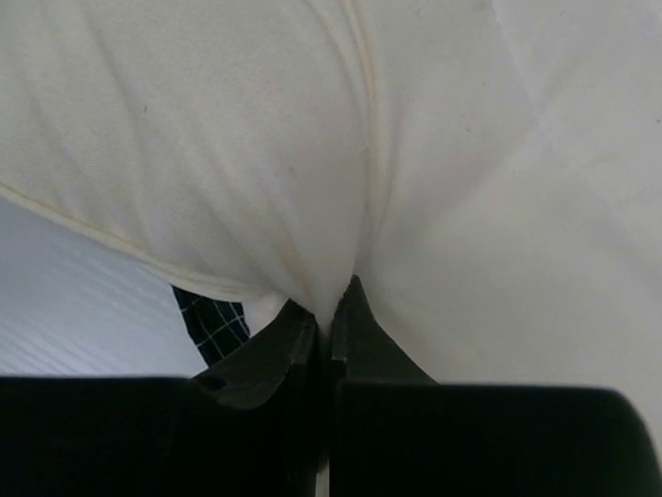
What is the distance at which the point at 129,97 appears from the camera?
0.163m

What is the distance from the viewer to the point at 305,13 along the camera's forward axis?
16.5 cm

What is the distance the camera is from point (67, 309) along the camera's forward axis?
197 mm

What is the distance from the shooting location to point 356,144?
0.554ft

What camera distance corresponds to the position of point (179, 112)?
0.161m

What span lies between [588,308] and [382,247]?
0.077 metres

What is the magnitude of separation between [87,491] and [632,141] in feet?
0.656

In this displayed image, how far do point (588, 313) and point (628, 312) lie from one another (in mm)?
16

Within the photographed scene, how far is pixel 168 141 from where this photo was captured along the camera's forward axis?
162mm

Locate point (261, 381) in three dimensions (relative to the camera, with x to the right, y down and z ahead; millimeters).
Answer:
(-10, 19, 72)

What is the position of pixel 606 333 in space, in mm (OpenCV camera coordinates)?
(99, 31, 177)

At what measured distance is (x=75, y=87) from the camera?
166mm

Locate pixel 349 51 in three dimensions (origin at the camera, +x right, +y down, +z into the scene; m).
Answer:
(0.006, -0.069, 0.168)

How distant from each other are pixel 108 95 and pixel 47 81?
0.074 feet

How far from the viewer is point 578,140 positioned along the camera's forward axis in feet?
0.567

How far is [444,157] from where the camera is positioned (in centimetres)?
17.1

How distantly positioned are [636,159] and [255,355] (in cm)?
16.2

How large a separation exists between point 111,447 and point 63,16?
183 millimetres
